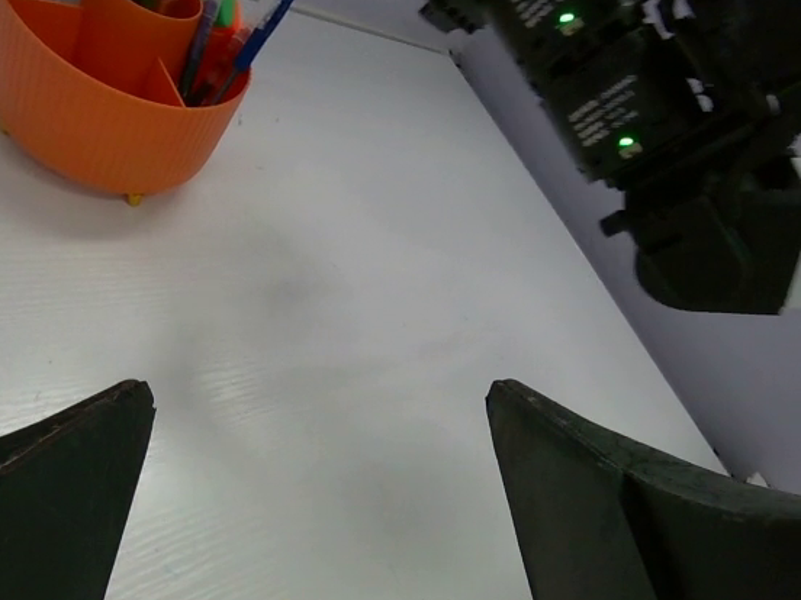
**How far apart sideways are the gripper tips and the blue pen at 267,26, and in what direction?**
left by 4.0 cm

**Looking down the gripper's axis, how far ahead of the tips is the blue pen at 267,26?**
around 29.4 cm

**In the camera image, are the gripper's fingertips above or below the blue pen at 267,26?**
below

